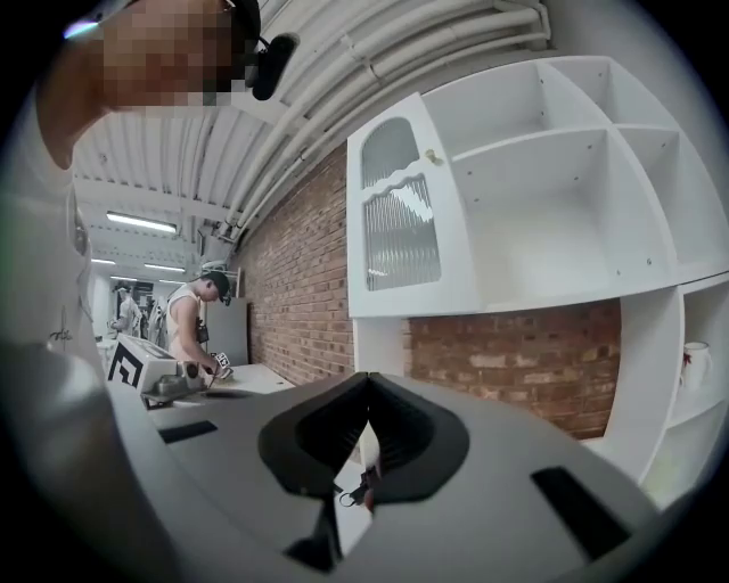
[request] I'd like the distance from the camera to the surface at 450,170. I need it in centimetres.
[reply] 28.6 cm
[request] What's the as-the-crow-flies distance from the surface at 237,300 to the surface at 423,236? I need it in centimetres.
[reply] 229.9 cm
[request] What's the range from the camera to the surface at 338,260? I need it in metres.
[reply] 0.968 m
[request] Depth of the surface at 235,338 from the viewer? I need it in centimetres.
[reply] 173.1 cm
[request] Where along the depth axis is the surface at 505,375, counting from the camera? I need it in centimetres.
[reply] 43.8 cm
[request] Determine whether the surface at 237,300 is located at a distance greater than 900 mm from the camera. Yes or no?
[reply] yes
